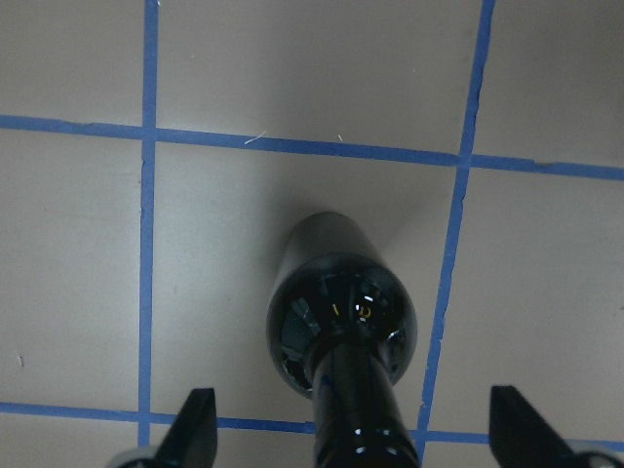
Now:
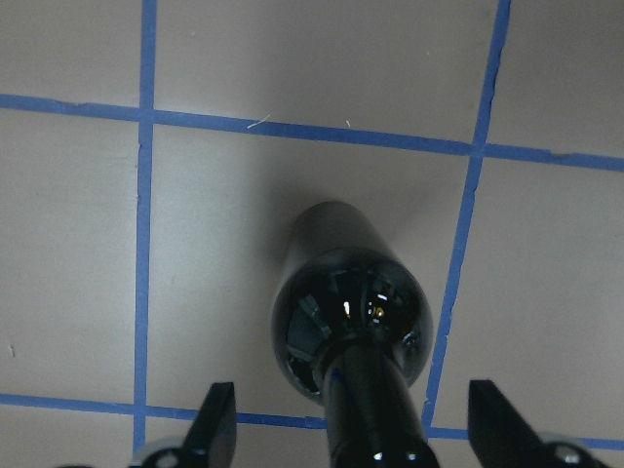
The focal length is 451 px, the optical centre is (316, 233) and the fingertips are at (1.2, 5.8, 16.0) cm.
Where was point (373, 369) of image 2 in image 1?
[358, 364]
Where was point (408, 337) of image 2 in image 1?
[393, 336]
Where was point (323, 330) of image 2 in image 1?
[312, 327]
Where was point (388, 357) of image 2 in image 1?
[373, 354]
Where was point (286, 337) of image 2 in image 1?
[280, 338]
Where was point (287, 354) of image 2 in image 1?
[281, 354]
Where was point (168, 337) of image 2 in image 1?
[171, 346]
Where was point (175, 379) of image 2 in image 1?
[178, 386]
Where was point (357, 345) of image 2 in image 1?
[345, 343]
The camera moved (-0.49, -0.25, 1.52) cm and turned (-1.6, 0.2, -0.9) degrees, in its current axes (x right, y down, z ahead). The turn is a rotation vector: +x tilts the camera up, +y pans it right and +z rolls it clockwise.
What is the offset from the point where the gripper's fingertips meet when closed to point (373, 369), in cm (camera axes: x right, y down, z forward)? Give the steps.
In image 1: (358, 364)
Lens distortion: small
Corrected for the turn = (358, 364) rotated by (1.6, -0.2, 0.9) degrees = (354, 351)
Disparity in x = 354 − 373 = -19 px
Pixels from centre = 354 − 316 = 38 px
Depth = (focal length × move right − pixels from centre × move ahead) / disparity = (451 × (-0.49) − 38 × 1.52) / (-19) = (-220.99 − 57.76) / (-19) = -278.75 / (-19) = 14.7 cm
Right of the camera = (x − centre x) × depth / focal length = (373 − 316) × 14.7 / 451 = 1.9 cm
Down from the camera = (y − centre y) × depth / focal length = (369 − 233) × 14.7 / 451 = 4.4 cm
Offset = (right, down, depth) − fingertips = (1.9, 4.4, 14.7) − (1.2, 5.8, 16.0) = (0.7, -1.4, -1.3) cm
Between the fingers? maybe
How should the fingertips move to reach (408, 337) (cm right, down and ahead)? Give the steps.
In image 1: (393, 336)
Lens distortion: small
Corrected for the turn = (393, 336) rotated by (1.6, -0.2, 0.9) degrees = (389, 324)
Disparity in x = 389 − 408 = -19 px
Pixels from centre = 389 − 316 = 73 px
Depth = (focal length × move right − pixels from centre × move ahead) / disparity = (451 × (-0.49) − 73 × 1.52) / (-19) = (-220.99 − 110.96) / (-19) = -331.95 / (-19) = 17.5 cm
Right of the camera = (x − centre x) × depth / focal length = (408 − 316) × 17.5 / 451 = 3.6 cm
Down from the camera = (y − centre y) × depth / focal length = (337 − 233) × 17.5 / 451 = 4.0 cm
Offset = (right, down, depth) − fingertips = (3.6, 4.0, 17.5) − (1.2, 5.8, 16.0) = (2.4, -1.8, 1.5) cm
Between the fingers? no
